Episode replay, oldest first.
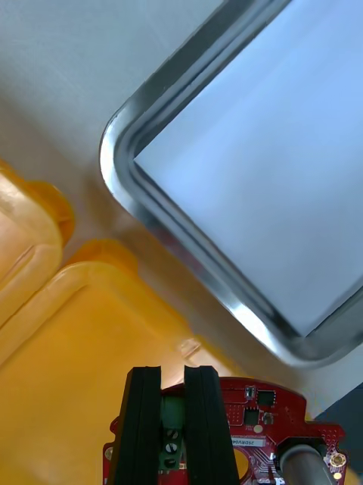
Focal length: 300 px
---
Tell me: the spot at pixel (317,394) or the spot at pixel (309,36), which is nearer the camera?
The spot at pixel (309,36)

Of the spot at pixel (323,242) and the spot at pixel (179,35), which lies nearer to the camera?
The spot at pixel (179,35)

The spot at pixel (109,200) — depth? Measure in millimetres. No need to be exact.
219 mm

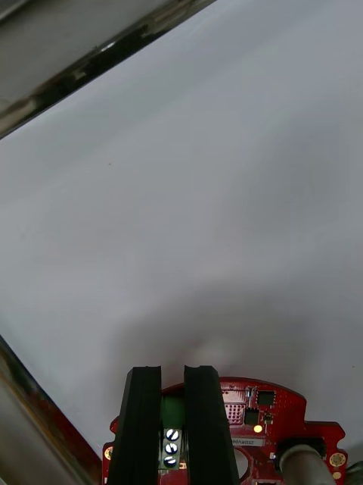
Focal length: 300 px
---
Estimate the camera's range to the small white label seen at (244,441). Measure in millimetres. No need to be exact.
117 mm

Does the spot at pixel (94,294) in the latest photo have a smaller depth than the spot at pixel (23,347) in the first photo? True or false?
True

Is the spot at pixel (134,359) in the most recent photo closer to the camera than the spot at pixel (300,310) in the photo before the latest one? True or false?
True

